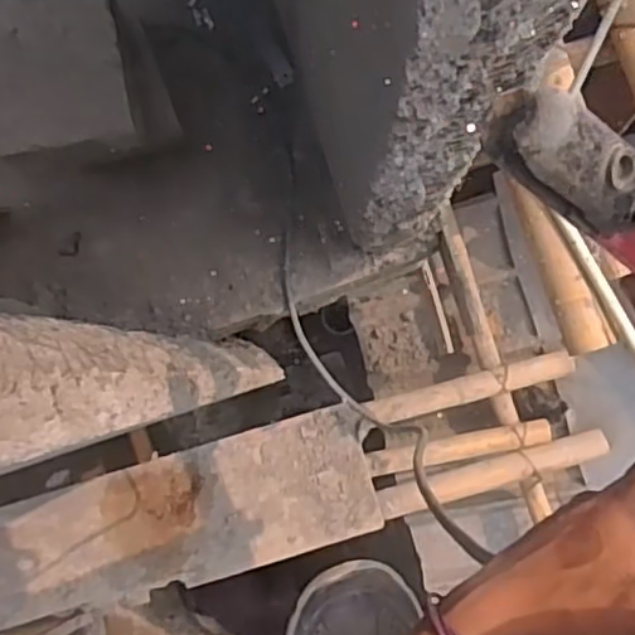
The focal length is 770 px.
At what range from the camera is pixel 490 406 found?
8.540 ft

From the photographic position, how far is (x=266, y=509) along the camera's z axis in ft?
8.32

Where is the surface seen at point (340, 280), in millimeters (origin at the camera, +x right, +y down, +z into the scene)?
(41, -66, 1348)

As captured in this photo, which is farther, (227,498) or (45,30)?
(227,498)

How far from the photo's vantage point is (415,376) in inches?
112.47

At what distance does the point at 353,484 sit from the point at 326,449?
5.72 inches

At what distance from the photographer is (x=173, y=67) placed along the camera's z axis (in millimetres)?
1323

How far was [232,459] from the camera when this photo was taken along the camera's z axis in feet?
8.30

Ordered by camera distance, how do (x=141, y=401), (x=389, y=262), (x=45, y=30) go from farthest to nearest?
(x=389, y=262)
(x=45, y=30)
(x=141, y=401)

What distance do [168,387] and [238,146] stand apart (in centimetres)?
89.7

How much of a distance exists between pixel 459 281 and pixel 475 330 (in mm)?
198

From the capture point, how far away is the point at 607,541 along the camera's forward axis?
0.36 metres

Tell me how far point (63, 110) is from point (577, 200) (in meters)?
0.96

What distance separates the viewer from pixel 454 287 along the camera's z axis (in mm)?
2619

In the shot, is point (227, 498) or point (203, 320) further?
point (227, 498)

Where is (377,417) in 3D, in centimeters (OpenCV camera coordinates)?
(19.8, 32.9, 255.3)

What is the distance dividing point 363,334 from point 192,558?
1001 mm

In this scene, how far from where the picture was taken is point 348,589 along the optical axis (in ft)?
1.60

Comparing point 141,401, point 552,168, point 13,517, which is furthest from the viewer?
point 13,517

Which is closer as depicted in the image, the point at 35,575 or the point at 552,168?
the point at 552,168

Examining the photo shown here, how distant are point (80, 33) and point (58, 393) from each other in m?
0.90

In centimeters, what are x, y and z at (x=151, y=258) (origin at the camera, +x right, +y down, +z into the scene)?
(-29.2, -10.4, 136.6)

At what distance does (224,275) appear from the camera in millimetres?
1372
